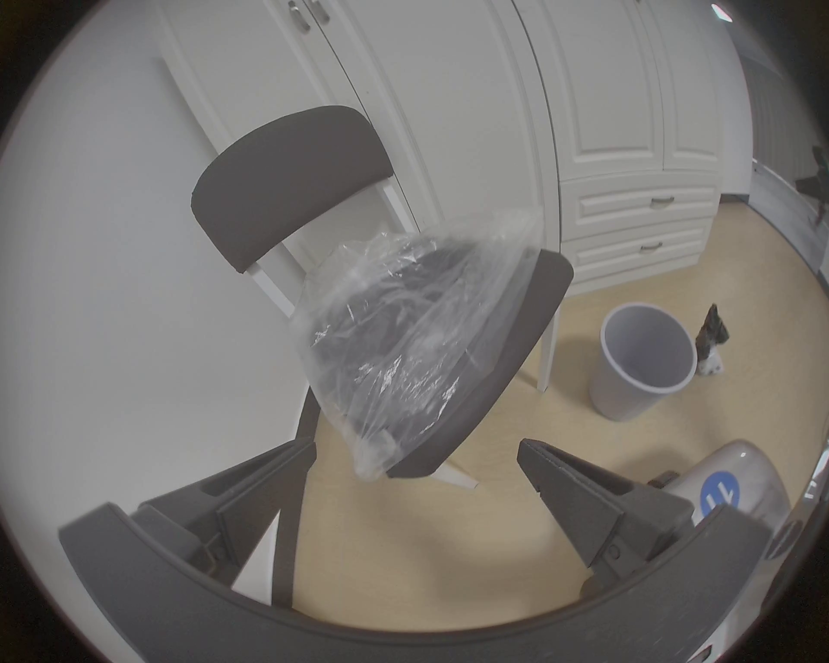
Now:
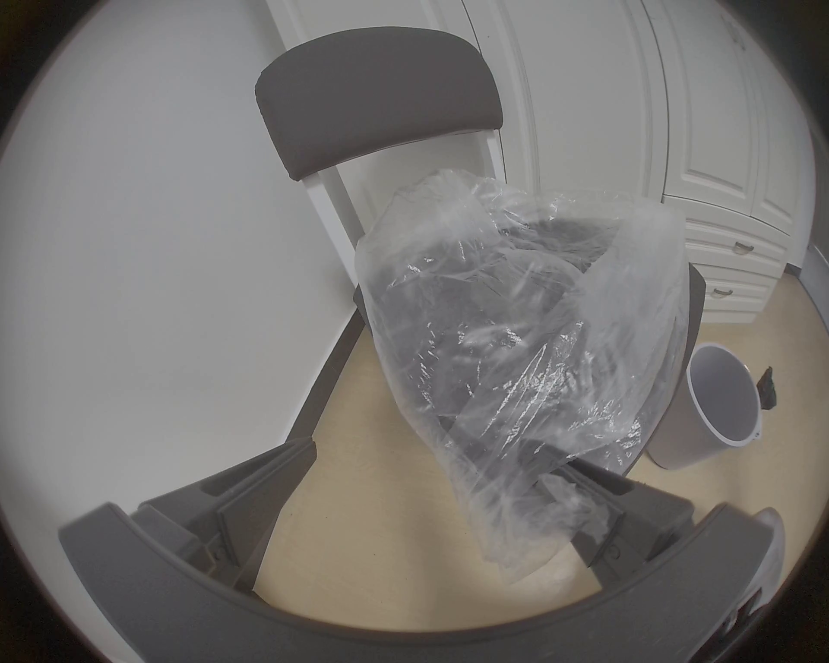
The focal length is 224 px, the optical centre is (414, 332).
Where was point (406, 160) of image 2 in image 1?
[328, 216]
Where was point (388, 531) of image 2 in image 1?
[387, 524]
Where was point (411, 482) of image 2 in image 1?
[396, 479]
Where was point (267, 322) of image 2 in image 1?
[248, 373]
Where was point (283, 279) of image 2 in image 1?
[253, 333]
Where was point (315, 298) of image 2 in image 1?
[284, 342]
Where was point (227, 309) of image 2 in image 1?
[213, 370]
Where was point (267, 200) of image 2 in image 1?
[224, 269]
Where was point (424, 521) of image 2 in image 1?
[413, 509]
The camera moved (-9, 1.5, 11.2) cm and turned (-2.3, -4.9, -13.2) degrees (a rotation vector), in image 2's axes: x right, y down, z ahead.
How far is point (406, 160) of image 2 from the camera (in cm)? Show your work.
In image 1: (328, 216)
Lens distortion: too large to triangulate
Depth: about 43.6 cm
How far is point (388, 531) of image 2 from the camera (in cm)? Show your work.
In image 1: (387, 524)
Lens distortion: too large to triangulate
Depth: about 41.9 cm
